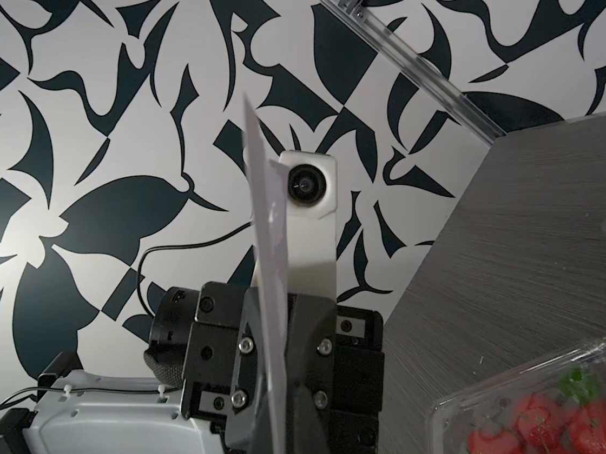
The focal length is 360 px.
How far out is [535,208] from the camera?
54.1cm

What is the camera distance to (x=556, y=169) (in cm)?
54.8

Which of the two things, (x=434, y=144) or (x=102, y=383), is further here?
(x=434, y=144)

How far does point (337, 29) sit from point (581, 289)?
58.5cm

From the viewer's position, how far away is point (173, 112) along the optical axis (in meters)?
0.675

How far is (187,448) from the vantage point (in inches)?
11.22

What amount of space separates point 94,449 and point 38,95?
59.6cm

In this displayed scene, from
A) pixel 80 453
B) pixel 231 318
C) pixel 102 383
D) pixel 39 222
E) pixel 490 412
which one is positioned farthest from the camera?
pixel 39 222

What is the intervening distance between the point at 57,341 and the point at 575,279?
819 millimetres

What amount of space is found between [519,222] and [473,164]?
0.277 m

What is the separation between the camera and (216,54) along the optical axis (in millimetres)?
680

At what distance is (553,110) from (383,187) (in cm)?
31.8

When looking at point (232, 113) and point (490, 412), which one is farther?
point (232, 113)

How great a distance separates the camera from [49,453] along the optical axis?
0.313m

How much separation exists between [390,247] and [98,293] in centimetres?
58.5

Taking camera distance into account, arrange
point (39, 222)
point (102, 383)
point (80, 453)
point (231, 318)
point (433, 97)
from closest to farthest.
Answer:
point (231, 318)
point (80, 453)
point (102, 383)
point (39, 222)
point (433, 97)

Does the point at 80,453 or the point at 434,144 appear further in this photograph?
the point at 434,144

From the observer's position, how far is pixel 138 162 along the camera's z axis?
67.2cm

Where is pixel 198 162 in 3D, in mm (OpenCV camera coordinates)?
(-205, -119, 694)

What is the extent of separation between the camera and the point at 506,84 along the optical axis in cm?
64.3

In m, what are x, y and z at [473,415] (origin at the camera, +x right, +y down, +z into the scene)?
(0.162, 0.166, 0.367)

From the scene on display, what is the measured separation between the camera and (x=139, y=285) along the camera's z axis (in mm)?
696

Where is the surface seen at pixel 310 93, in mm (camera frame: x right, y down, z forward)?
(14, -255, 722)
